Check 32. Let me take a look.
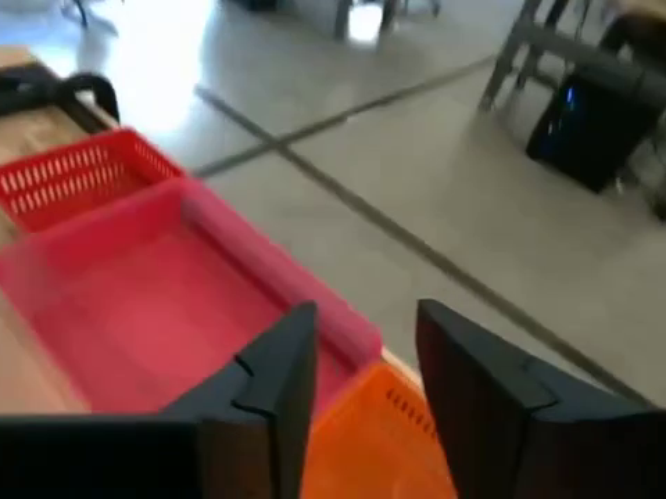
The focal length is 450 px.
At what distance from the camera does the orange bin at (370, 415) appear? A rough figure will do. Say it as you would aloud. thirty-six centimetres
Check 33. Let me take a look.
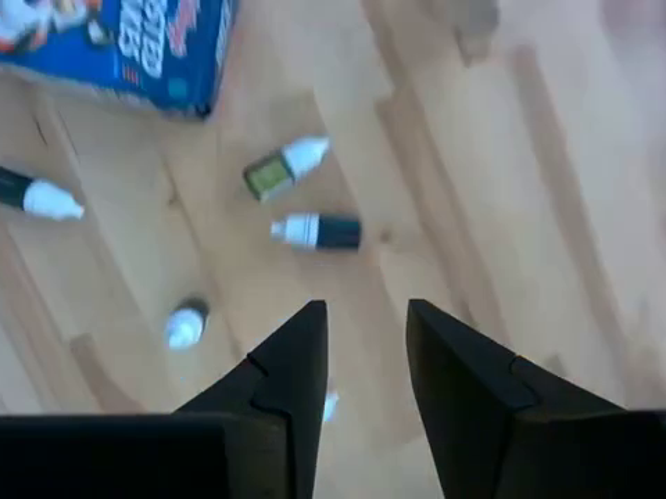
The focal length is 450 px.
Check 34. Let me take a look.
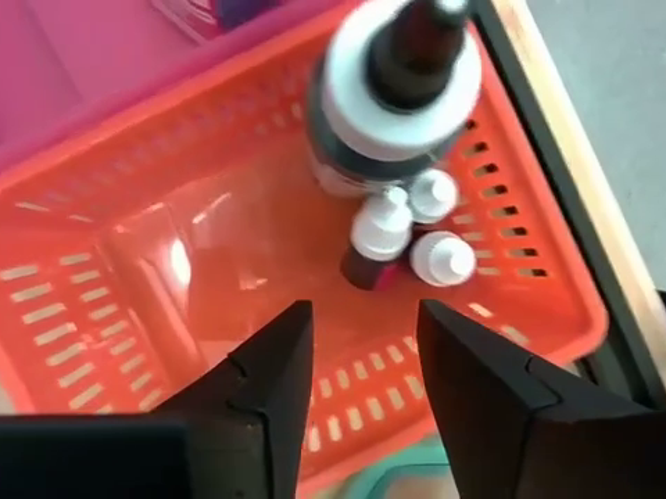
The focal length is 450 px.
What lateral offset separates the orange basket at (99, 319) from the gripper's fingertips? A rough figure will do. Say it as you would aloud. nine centimetres to the left
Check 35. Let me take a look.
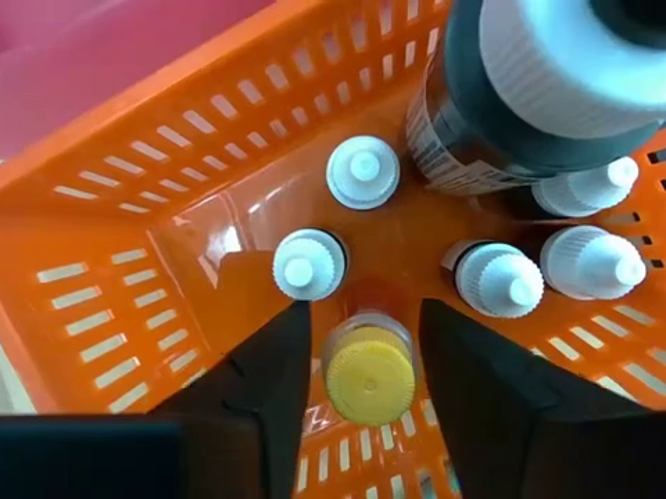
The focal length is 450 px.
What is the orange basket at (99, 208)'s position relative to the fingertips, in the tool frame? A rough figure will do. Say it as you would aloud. seven centimetres to the left; two centimetres up; two centimetres forward
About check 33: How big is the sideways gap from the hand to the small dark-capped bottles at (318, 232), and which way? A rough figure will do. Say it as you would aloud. two centimetres to the left
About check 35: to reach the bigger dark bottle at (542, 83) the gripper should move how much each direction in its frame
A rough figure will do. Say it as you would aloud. one centimetre to the right; six centimetres up; four centimetres back
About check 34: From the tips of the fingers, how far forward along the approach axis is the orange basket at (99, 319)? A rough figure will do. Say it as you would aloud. four centimetres
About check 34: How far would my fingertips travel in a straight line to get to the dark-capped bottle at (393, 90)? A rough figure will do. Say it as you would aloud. six centimetres
